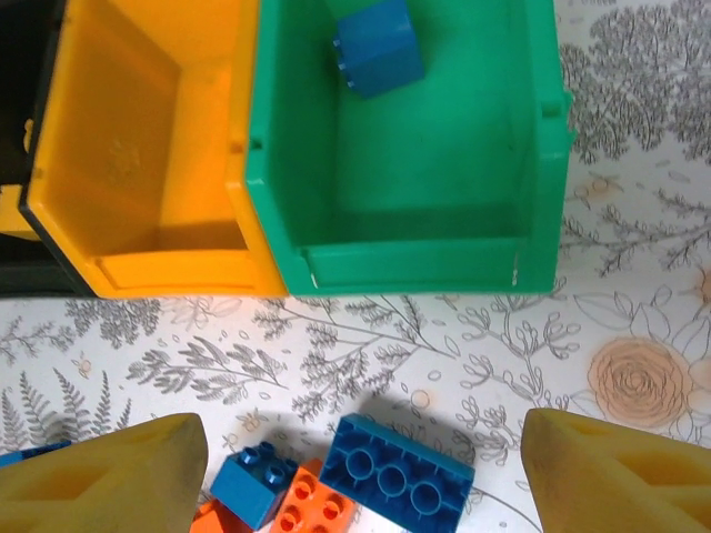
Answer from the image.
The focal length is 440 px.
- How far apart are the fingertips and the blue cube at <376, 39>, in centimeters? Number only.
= 20.1
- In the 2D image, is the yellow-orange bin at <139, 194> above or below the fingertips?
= above
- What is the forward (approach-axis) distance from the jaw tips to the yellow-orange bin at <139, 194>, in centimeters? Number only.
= 19.0
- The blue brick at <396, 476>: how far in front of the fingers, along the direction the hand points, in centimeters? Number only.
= 6.7
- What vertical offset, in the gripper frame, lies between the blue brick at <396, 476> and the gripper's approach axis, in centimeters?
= 9.7 down
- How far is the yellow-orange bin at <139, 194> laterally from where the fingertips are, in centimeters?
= 13.5 to the left
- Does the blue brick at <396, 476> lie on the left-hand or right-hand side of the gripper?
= right
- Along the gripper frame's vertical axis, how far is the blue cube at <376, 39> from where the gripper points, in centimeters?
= 8.4 up
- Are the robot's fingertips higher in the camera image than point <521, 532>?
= yes
